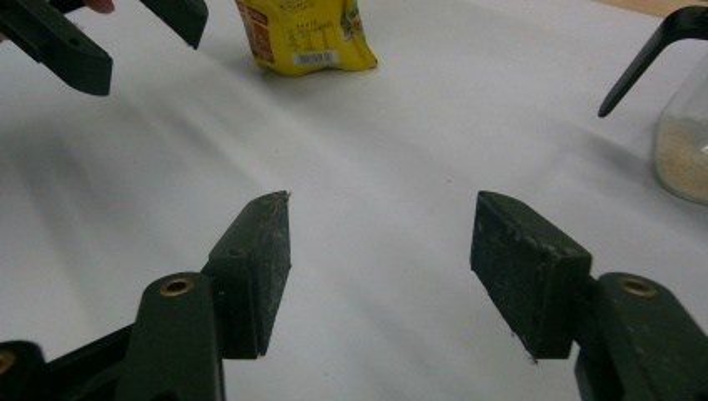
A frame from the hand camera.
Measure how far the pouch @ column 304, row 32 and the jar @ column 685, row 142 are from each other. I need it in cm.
Close to 24 centimetres.

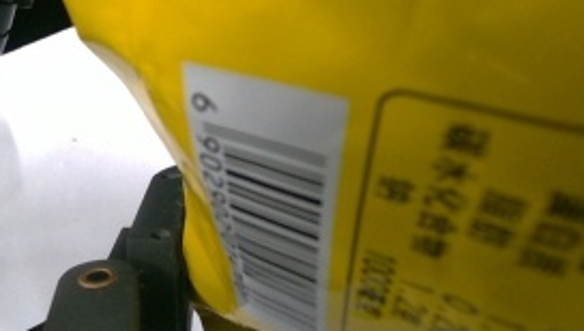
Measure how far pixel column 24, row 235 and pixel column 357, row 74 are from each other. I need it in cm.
Close to 22 centimetres.

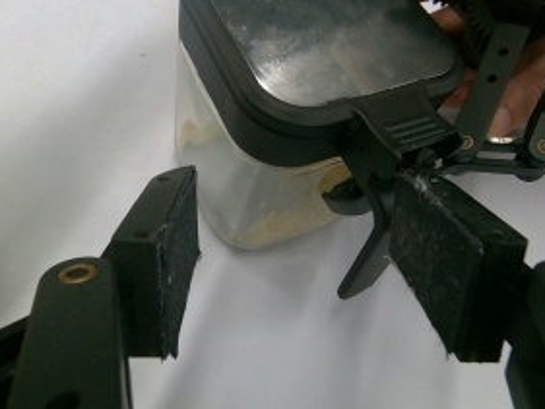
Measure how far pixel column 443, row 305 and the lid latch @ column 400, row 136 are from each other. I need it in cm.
Close to 4 centimetres.

